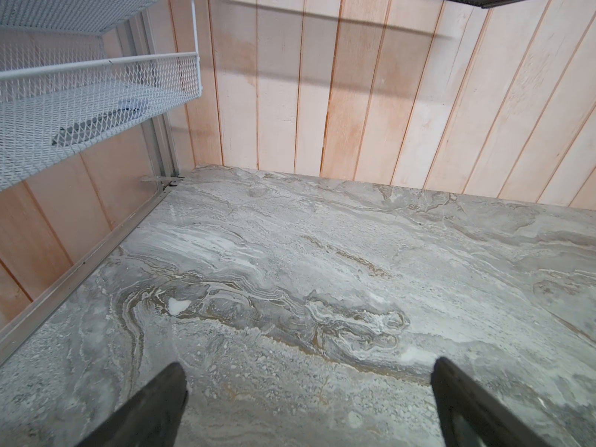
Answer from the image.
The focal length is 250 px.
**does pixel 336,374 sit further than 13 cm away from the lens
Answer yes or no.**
yes

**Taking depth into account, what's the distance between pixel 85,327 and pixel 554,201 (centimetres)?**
Around 74.2 cm, point to point.

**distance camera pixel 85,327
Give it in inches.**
Maybe 8.8 in.

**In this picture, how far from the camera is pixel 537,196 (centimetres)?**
The camera is 46.9 cm from pixel 537,196.

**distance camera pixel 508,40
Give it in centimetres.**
Maybe 36.2 cm.

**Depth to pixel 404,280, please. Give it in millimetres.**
The depth is 289 mm.

